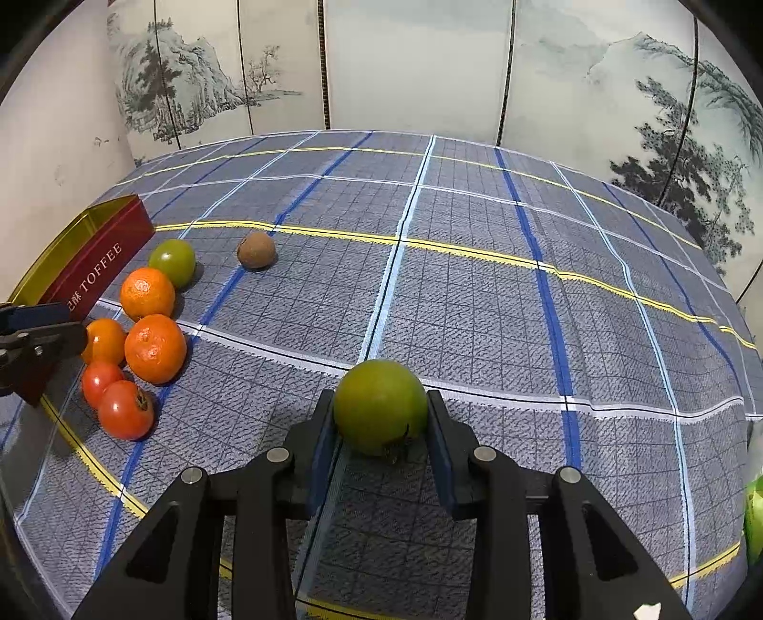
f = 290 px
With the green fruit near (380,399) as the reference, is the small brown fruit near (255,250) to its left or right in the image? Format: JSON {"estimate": "left"}
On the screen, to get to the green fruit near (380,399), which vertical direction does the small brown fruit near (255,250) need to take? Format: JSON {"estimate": "down"}
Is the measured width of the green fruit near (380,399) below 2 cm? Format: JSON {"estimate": false}
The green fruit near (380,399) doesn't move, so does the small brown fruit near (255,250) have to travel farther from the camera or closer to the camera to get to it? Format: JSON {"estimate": "closer"}
